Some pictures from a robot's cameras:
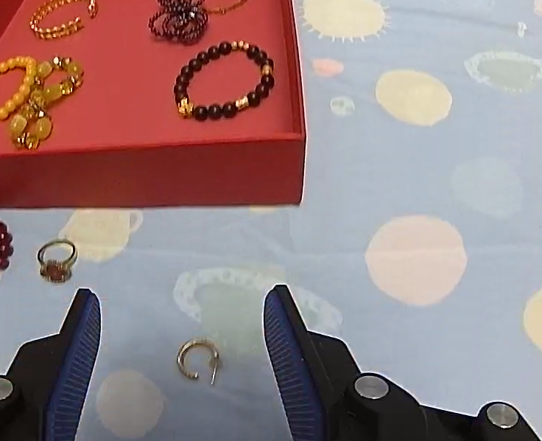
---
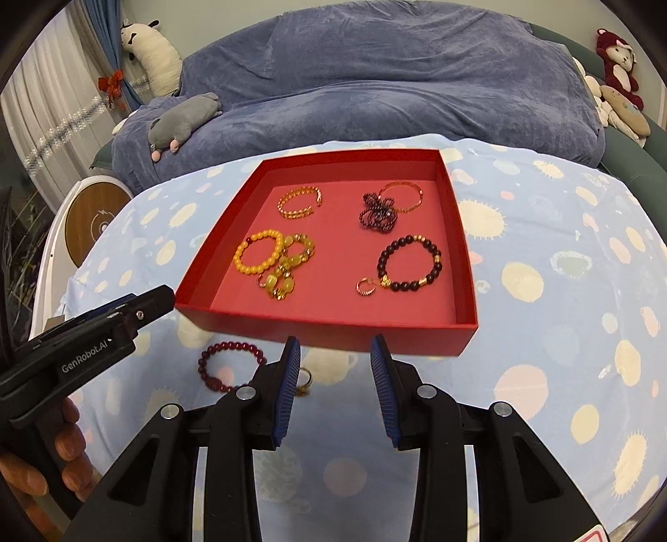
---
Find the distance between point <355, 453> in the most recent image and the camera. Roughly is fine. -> 147 mm
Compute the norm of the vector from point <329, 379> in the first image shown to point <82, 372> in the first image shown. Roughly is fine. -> 54 mm
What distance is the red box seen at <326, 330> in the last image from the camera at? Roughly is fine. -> 166 mm
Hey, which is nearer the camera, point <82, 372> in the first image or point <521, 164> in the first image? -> point <82, 372> in the first image
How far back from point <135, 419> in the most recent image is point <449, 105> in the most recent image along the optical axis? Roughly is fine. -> 470 mm
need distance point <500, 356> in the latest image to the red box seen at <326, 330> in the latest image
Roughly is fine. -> 136 mm
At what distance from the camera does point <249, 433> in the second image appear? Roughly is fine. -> 64 mm
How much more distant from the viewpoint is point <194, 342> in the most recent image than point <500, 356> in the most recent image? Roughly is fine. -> 60 mm
